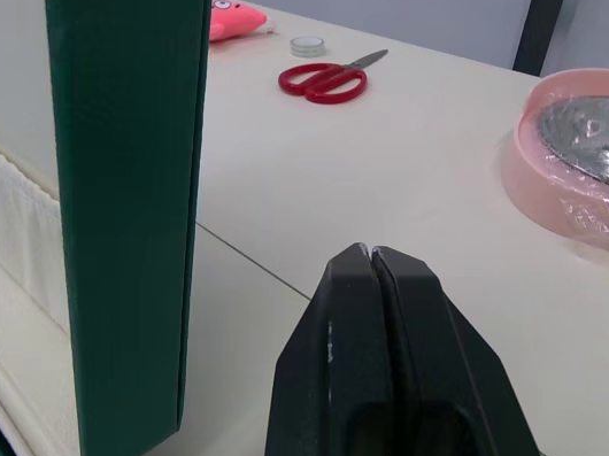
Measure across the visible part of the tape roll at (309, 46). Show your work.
Real span ~ 4.1 cm
Edge pixels: (290, 46), (325, 46)
Span in the image = 325 - 290 = 35 px
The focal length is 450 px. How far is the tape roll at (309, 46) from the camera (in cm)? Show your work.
Distance = focal length * real span / span in the image = 450 * 4.1 / 35 = 52.7 cm
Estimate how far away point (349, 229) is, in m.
0.279
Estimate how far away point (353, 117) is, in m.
0.401
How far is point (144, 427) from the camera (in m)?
0.114
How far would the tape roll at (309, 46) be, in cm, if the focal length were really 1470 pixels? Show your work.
Distance = focal length * real span / span in the image = 1470 * 4.1 / 35 = 172.2 cm
